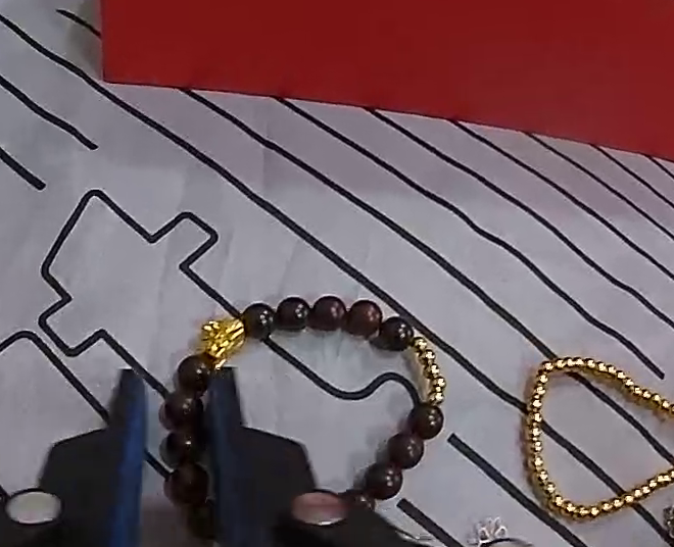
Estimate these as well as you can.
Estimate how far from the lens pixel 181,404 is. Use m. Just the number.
0.120

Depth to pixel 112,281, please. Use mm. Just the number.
136

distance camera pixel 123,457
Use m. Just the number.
0.090

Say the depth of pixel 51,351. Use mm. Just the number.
122

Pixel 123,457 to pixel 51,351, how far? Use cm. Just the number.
4.4

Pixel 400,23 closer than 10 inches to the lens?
yes

